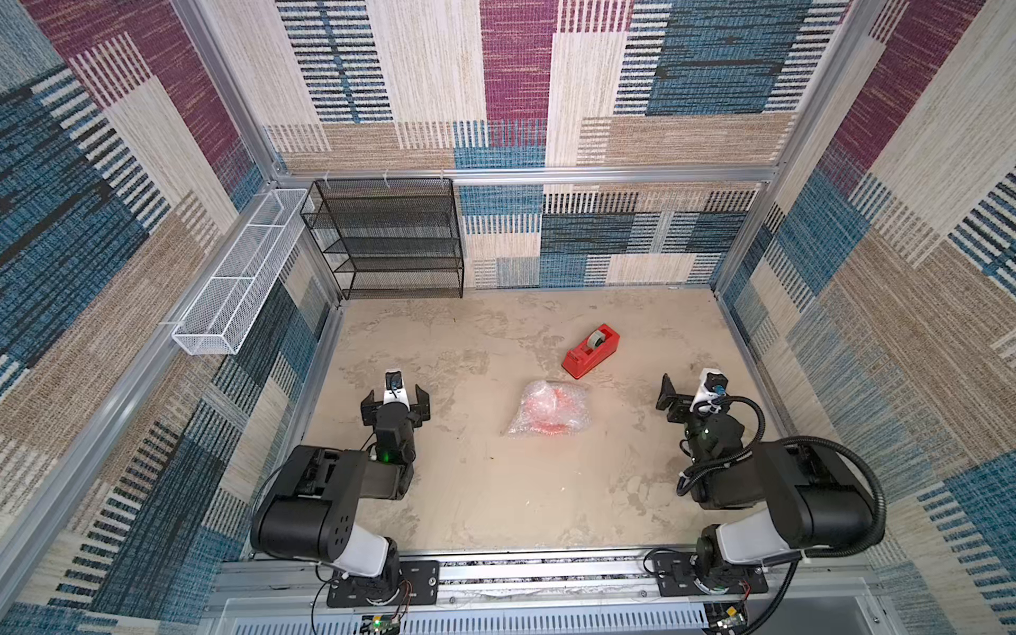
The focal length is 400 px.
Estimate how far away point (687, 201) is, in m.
1.05
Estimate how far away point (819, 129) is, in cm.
85.6
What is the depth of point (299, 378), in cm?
107.3
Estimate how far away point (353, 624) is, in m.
0.71
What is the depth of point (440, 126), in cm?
87.8
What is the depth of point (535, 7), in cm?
71.2
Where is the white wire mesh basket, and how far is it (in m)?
(223, 315), 0.721 m
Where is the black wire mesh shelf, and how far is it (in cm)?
(386, 238), 111.8 cm
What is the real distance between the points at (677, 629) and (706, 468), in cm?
28.7
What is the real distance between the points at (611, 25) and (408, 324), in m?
0.84
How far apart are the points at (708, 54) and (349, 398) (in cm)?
109.3
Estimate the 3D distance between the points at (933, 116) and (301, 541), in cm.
106.0
